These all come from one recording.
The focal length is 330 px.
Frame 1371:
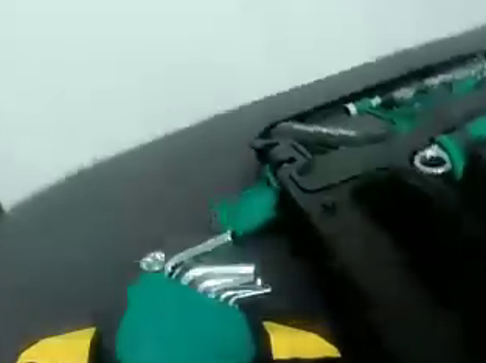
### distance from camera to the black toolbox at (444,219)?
Estimated at 10.2 cm.

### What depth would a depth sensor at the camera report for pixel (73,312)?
Maybe 15.1 cm.

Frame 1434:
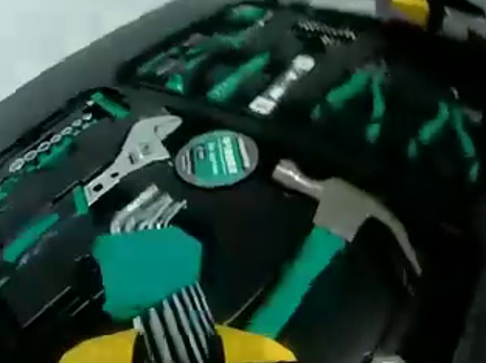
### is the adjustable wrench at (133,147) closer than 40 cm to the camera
Yes.

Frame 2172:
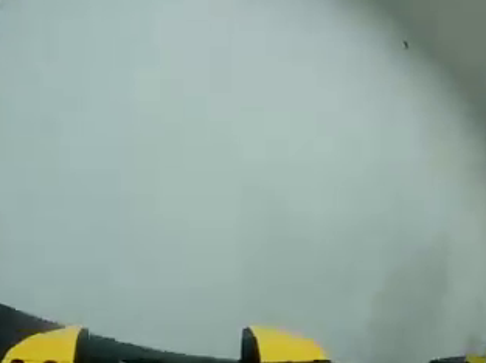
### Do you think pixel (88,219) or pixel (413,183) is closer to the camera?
The closer one is pixel (88,219).

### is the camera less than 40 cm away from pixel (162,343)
No.

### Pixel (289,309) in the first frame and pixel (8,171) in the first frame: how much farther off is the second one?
Just about 38.6 cm.

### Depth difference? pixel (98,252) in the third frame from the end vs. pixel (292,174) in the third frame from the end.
Estimated 3.8 cm.

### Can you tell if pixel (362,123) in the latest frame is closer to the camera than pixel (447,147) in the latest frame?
Yes.

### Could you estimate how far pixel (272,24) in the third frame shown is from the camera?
99.9 cm from the camera.

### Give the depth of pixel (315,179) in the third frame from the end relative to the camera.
The camera is 15.9 cm from pixel (315,179) in the third frame from the end.

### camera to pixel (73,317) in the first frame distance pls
Around 14.7 cm.

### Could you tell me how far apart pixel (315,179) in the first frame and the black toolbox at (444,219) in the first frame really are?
7.0 cm or so.

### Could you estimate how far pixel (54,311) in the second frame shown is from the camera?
About 14.0 cm from the camera.

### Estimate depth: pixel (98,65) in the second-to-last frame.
About 42.6 cm.

